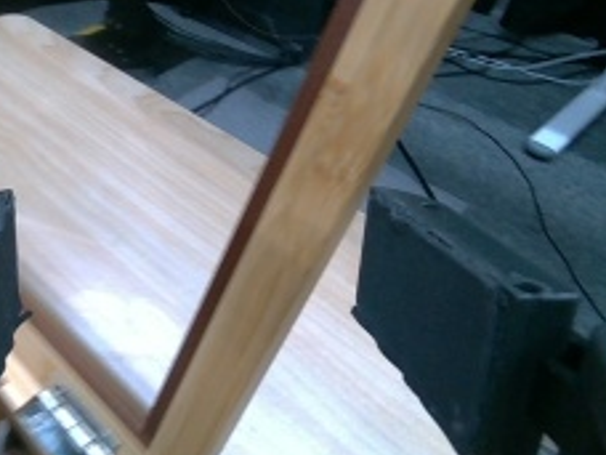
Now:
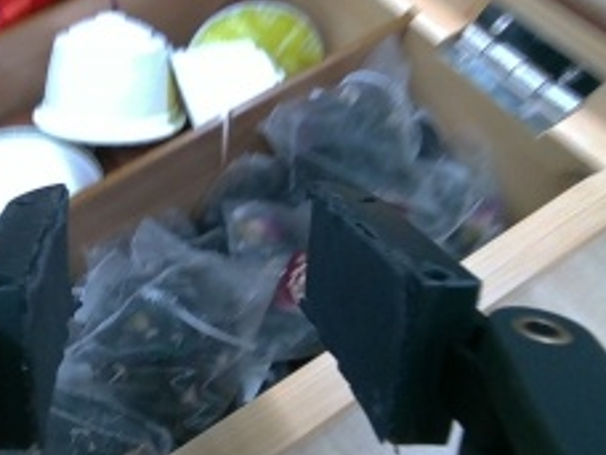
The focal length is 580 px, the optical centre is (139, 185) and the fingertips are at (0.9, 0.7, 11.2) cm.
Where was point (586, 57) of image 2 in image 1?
[105, 427]
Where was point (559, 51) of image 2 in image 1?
[92, 419]
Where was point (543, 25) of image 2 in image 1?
[81, 400]
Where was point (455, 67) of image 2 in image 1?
[29, 429]
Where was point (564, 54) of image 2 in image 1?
[96, 421]
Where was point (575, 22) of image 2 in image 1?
[95, 400]
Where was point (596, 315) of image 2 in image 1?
out of view
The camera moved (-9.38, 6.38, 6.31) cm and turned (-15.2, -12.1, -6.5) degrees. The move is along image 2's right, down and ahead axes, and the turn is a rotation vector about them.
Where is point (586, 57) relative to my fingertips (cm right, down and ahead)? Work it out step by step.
In image 1: (105, 427)
Lens distortion: small
With the camera's turn undone = (105, 427) rotated by (15.2, 12.1, 6.5) degrees = (210, 263)
Parallax in x = 210 − 586 = -376 px
Pixels from centre = 210 − 139 = 71 px
Depth = (focal length × move right − pixels from centre × move ahead) ÷ parallax = (580 × (-9.38) − 71 × 6.31) ÷ (-376) = (-5440.4 − 448.01) ÷ (-376) = -5888.41 ÷ (-376) = 15.7 cm
Right of the camera = (x − centre x) × depth ÷ focal length = (586 − 139) × 15.7 ÷ 580 = 12.1 cm
Down from the camera = (y − centre y) × depth ÷ focal length = (57 − 185) × 15.7 ÷ 580 = -3.5 cm
From the fingertips = (right, down, depth) − fingertips = (12.1, -3.5, 15.7) − (0.9, 0.7, 11.2) = (11.2, -4.2, 4.5) cm
Between the fingers? no
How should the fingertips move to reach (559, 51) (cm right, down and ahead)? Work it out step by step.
In image 1: (92, 419)
Lens distortion: small
With the camera's turn undone = (92, 419) rotated by (15.2, 12.1, 6.5) degrees = (198, 254)
Parallax in x = 198 − 559 = -361 px
Pixels from centre = 198 − 139 = 59 px
Depth = (focal length × move right − pixels from centre × move ahead) ÷ parallax = (580 × (-9.38) − 59 × 6.31) ÷ (-361) = (-5440.4 − 372.29) ÷ (-361) = -5812.69 ÷ (-361) = 16.1 cm
Right of the camera ≈ 11.8 cm
Down from the camera ≈ -3.8 cm
From the fingertips = (right, down, depth) − fingertips = (11.8, -3.8, 16.1) − (0.9, 0.7, 11.2) = (10.9, -4.5, 4.9) cm
Between the fingers? no
